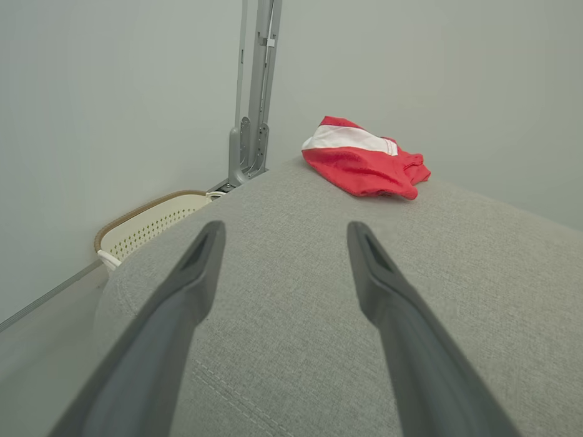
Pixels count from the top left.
The z-distance from the camera to the garment is eighteen inches.
At full length, the garment measures close to seven inches.
